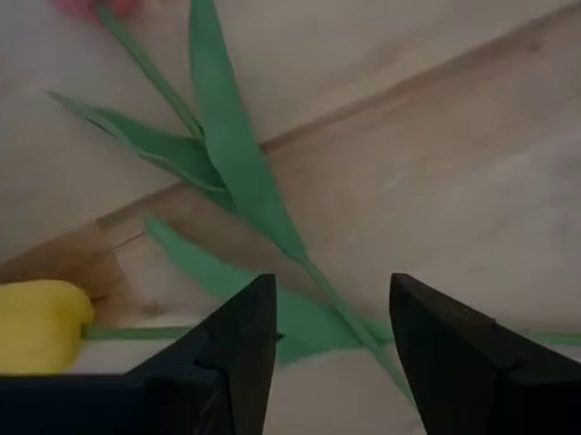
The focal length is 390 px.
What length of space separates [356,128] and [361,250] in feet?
0.173

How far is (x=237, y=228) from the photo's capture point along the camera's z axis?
17.0 cm

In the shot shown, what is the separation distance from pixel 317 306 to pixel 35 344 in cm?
11.4

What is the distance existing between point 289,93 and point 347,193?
0.160 ft

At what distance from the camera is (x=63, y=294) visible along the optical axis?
0.531ft

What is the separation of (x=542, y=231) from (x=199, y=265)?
0.154 metres

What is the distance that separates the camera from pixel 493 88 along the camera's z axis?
0.164 metres

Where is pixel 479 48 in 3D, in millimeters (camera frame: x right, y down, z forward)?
(80, -71, 162)

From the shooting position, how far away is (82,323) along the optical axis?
170mm

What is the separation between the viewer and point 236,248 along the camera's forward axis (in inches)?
6.74

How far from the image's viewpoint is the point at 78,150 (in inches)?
6.49

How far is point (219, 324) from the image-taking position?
0.072m

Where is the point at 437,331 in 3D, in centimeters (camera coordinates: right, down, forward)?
(2.7, 2.1, 7.1)

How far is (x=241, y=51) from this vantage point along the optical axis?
0.161 meters
